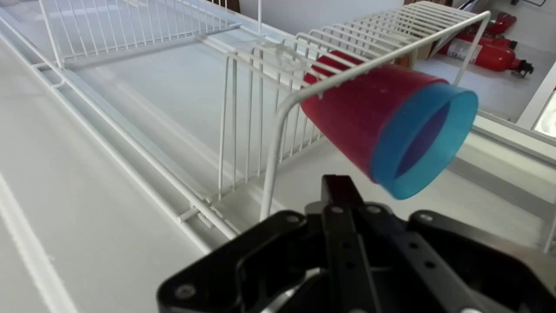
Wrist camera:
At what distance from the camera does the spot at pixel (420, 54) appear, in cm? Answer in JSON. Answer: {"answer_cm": 95.9}
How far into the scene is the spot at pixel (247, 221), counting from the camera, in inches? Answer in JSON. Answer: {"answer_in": 9.8}
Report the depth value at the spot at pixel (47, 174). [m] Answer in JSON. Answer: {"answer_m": 0.258}
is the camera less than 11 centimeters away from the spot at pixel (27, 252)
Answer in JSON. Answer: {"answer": false}
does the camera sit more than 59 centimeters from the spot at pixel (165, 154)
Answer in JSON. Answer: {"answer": false}
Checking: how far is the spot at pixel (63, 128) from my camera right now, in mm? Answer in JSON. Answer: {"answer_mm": 304}
